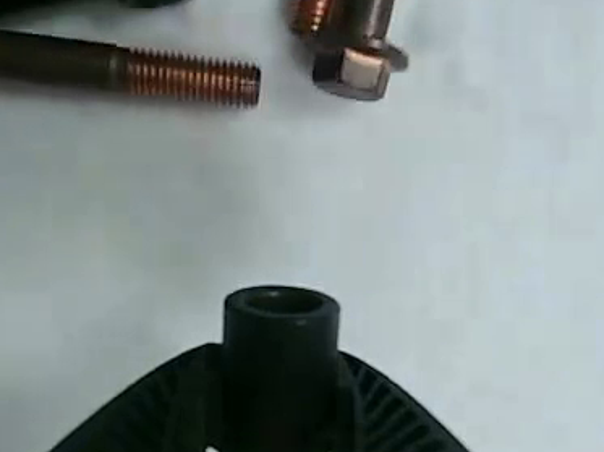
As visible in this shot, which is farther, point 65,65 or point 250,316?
point 65,65

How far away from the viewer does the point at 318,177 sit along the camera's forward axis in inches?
6.25

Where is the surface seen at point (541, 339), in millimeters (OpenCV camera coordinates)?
(53, 25, 162)

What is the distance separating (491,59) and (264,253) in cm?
6.4

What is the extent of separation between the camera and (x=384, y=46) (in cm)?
14.5

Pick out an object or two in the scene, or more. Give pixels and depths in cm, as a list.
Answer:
- threaded bolt [65, 57]: 14.7 cm
- black sleeve [279, 407]: 12.1 cm

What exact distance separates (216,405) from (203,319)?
38mm

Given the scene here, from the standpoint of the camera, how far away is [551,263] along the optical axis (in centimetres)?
16.0

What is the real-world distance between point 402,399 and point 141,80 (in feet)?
0.264

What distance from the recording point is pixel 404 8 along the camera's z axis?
6.15 inches

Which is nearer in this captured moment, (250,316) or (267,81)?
(250,316)

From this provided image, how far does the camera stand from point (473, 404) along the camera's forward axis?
16.3 centimetres

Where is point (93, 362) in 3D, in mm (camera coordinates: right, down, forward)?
(-47, 30, 161)

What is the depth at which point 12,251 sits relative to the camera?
15.9cm

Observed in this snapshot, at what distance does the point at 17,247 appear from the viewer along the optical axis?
159mm

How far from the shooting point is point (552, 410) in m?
0.163

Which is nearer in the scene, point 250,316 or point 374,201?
point 250,316

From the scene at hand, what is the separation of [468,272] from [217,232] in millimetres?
56
